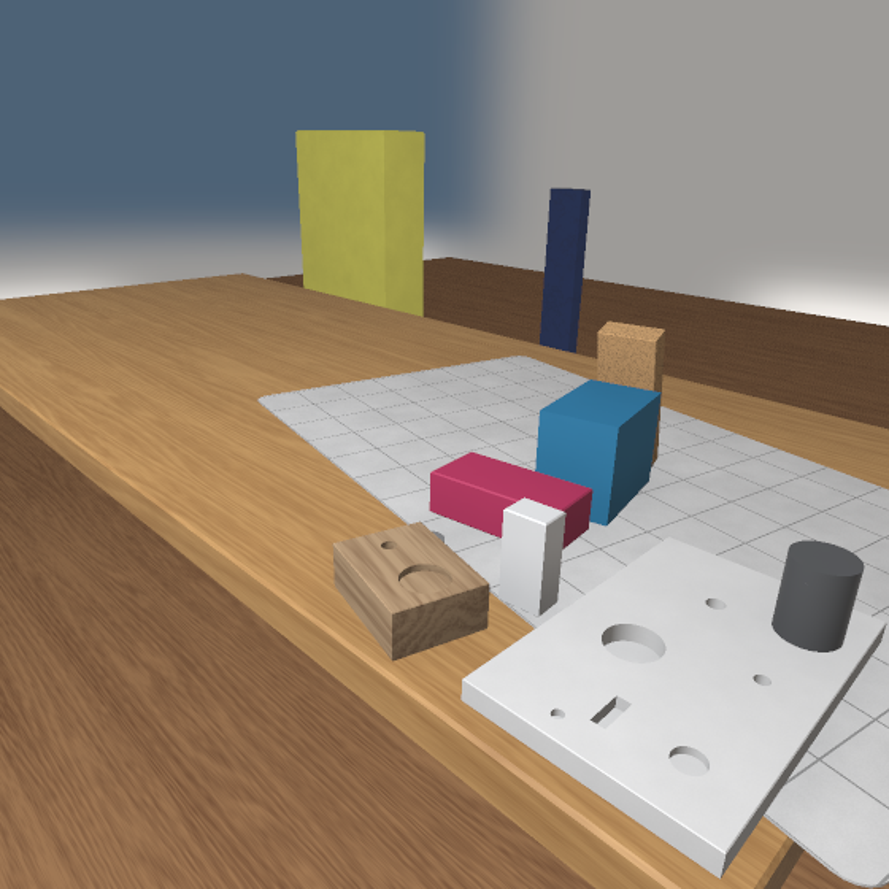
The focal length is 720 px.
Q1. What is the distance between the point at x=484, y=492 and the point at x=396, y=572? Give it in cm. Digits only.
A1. 10.3

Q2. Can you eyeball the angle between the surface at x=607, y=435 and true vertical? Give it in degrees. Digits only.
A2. 0

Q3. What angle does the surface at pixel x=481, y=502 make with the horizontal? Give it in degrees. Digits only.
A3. 90

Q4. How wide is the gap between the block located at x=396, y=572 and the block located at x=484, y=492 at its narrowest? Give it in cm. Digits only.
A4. 5.2

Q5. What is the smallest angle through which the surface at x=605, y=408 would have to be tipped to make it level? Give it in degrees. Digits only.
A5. 0

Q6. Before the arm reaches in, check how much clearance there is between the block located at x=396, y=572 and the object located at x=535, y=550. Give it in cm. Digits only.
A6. 1.8

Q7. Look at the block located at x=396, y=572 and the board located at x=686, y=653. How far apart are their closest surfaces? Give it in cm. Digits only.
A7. 2.7

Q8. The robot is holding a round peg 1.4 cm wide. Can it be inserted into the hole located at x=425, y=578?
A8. yes

